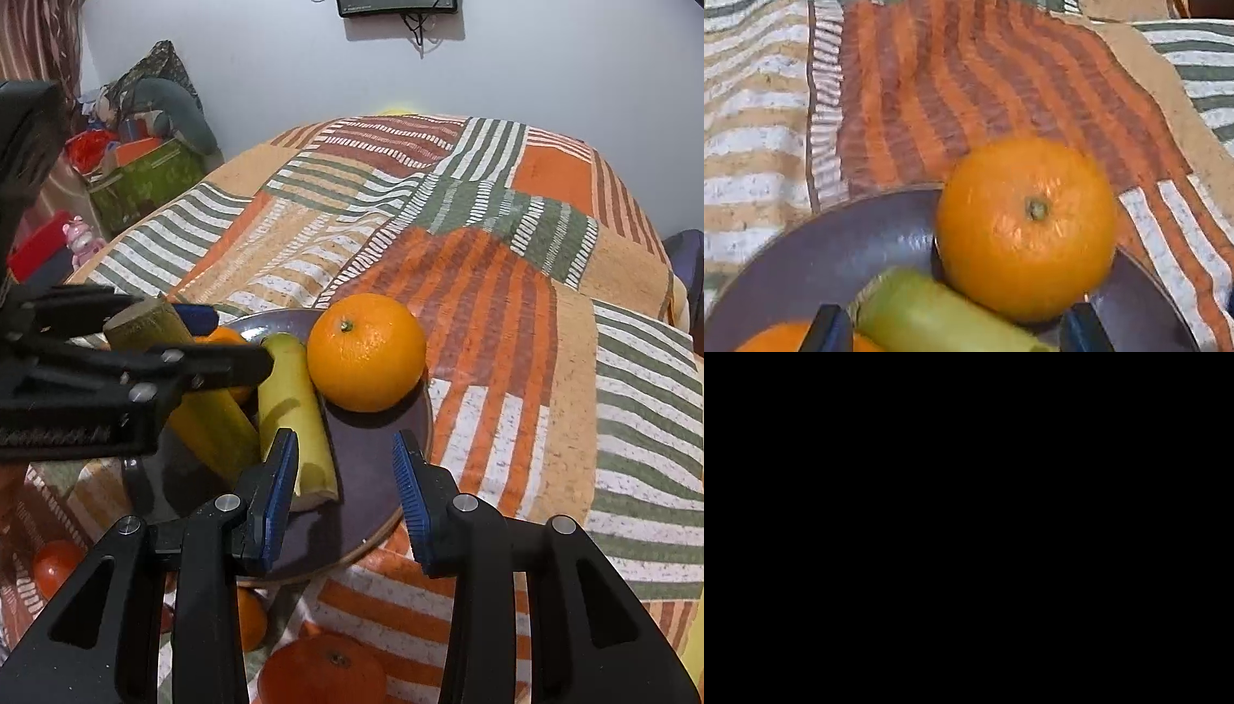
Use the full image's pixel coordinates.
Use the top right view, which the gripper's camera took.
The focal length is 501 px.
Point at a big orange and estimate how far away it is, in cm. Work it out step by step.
Position in the image: (1029, 230)
Opposite edges: (936, 206), (1114, 253)
Apparent size = sqrt((1114 - 936)^2 + (253 - 206)^2) = 184 px
Physical size ≈ 6.4 cm
Depth = focal length * physical size / apparent size = 501 * 6.4 / 184 = 17.4 cm
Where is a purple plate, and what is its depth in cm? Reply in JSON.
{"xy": [1147, 324], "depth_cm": 18.7}
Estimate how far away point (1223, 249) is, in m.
0.22
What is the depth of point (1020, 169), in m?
0.17
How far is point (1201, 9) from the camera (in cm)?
157.4
